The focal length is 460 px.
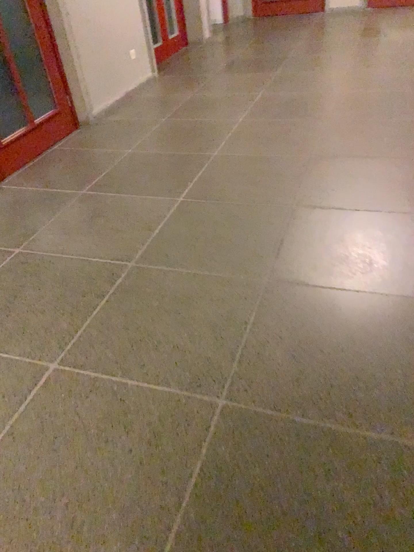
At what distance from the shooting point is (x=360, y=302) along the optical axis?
188 cm

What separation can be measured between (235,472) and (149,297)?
3.01ft

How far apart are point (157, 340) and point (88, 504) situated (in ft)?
2.17

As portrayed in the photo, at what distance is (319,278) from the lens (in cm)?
203

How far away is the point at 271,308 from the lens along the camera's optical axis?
1.91m

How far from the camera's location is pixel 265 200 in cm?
265

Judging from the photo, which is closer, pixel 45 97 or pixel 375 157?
pixel 375 157

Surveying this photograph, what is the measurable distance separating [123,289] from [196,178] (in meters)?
1.14

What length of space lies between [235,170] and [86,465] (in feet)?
6.94

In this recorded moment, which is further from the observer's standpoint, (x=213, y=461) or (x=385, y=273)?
(x=385, y=273)

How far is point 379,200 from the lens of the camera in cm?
252

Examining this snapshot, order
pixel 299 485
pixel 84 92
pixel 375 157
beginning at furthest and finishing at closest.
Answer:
pixel 84 92, pixel 375 157, pixel 299 485

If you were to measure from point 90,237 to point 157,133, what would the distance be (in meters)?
1.56

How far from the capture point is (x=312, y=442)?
1.40 m

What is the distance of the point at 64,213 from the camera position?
2.81m

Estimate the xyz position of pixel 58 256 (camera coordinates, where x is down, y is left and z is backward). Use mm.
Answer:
(-71, 783, -2418)

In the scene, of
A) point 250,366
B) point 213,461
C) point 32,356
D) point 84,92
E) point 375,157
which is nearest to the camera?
point 213,461

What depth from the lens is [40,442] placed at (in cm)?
152

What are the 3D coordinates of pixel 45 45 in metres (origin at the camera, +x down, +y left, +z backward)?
(-1.74, 1.25, -3.54)

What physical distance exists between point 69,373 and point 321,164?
2.06 metres

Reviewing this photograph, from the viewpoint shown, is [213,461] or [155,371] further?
[155,371]

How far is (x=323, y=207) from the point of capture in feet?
8.28

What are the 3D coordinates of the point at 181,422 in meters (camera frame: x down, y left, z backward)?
(0.51, 0.08, -1.52)
